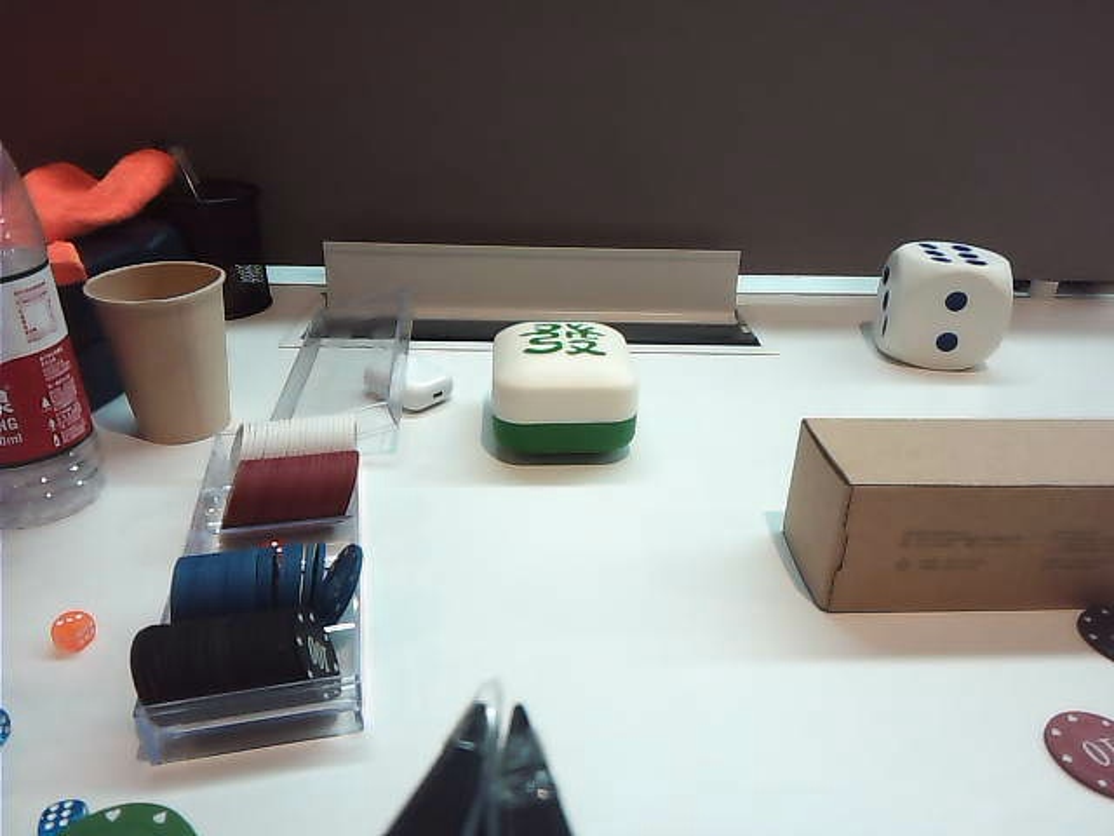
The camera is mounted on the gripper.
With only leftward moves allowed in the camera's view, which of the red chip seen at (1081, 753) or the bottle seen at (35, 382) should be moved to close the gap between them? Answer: the red chip
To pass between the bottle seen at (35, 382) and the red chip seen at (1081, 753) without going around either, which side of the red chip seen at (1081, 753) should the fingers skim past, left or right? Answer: left
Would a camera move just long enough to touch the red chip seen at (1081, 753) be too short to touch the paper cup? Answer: yes
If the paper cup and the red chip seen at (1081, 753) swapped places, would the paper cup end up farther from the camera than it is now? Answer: no
